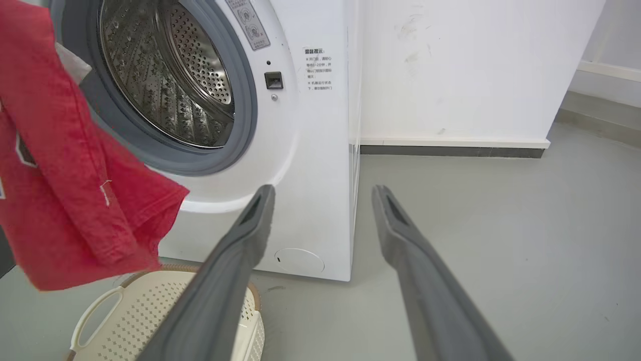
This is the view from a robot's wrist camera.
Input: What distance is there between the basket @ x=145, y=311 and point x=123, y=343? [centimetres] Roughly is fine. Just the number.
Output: 6
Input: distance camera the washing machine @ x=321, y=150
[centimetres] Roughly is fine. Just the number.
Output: 36
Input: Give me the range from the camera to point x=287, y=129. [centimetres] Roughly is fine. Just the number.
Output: 37
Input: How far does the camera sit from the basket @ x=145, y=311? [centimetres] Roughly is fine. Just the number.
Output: 51
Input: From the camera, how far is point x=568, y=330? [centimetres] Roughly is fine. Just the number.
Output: 46
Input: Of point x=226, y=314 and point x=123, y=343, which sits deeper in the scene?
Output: point x=123, y=343
